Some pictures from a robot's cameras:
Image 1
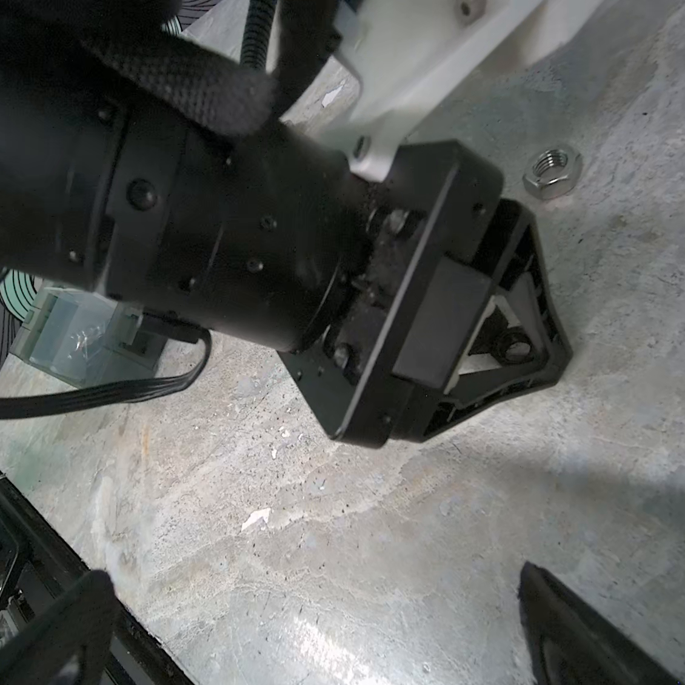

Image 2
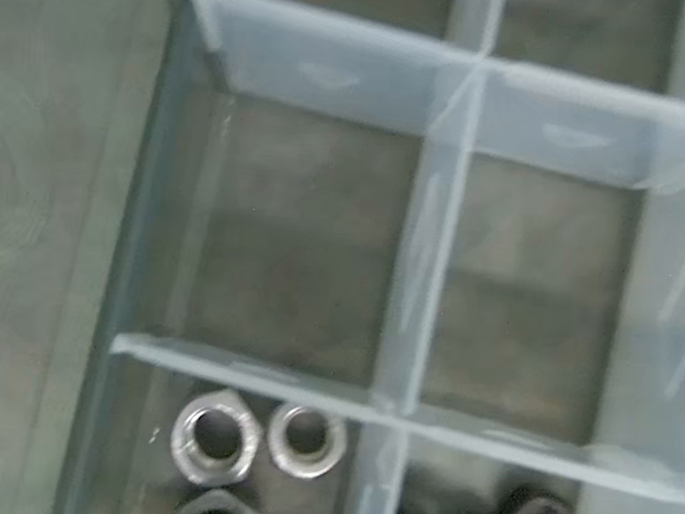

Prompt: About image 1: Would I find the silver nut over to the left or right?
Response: right

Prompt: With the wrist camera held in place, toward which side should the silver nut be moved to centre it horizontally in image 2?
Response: right

